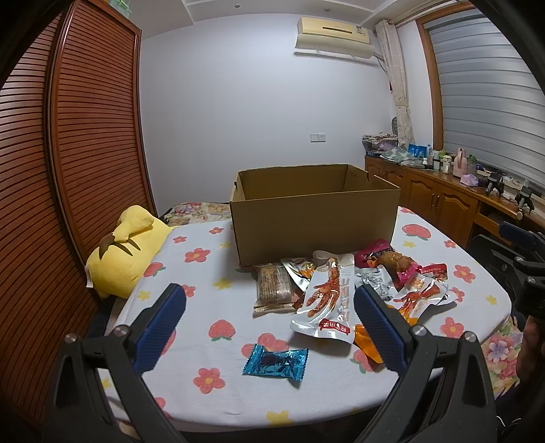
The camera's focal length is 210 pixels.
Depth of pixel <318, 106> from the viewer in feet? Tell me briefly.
Around 6.4 ft.
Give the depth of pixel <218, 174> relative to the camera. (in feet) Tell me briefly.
Roughly 7.0 ft.
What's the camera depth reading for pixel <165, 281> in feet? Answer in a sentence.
That's 1.1 ft.
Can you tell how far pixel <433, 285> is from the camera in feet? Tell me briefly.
Roughly 0.7 ft.
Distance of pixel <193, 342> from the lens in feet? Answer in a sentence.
It's about 0.7 ft away.
